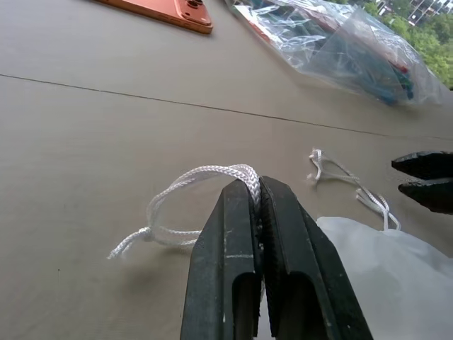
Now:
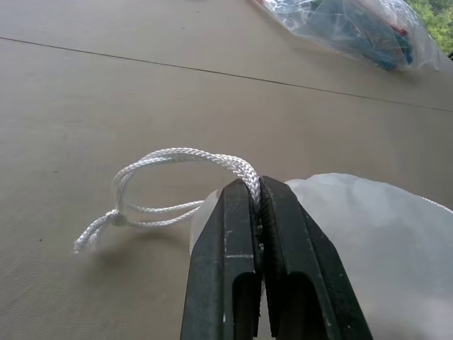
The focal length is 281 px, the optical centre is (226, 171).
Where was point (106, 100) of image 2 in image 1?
[127, 137]
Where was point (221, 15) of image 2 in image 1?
[232, 54]
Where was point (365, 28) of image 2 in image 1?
[367, 66]
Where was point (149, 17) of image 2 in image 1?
[167, 58]
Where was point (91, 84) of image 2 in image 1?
[115, 123]
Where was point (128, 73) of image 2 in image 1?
[147, 112]
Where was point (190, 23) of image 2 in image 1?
[204, 62]
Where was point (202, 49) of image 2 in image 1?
[213, 88]
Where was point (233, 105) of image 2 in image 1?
[239, 140]
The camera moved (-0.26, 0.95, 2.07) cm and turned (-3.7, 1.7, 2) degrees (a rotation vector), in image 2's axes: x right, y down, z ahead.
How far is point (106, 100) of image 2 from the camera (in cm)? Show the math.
Match in image 1: (127, 137)
Lens distortion: small
Corrected for the turn = (127, 137) rotated by (3.7, -1.7, -2) degrees = (115, 122)
Shift in y = 122 - 100 = 22 px
Pixels from centre = 122 - 171 = -49 px
Depth = (focal length × move down - pixels from centre × move ahead) / shift = (281 × 0.95 - (-49) × 2.07) / 22 = (266.95 - (-101.43)) / 22 = 368.38 / 22 = 16.7 cm
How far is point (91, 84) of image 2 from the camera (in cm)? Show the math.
Match in image 1: (115, 123)
Lens distortion: small
Corrected for the turn = (115, 123) rotated by (3.7, -1.7, -2) degrees = (102, 108)
Shift in y = 108 - 84 = 24 px
Pixels from centre = 108 - 171 = -63 px
Depth = (focal length × move down - pixels from centre × move ahead) / shift = (281 × 0.95 - (-63) × 2.07) / 24 = (266.95 - (-130.41)) / 24 = 397.36 / 24 = 16.6 cm
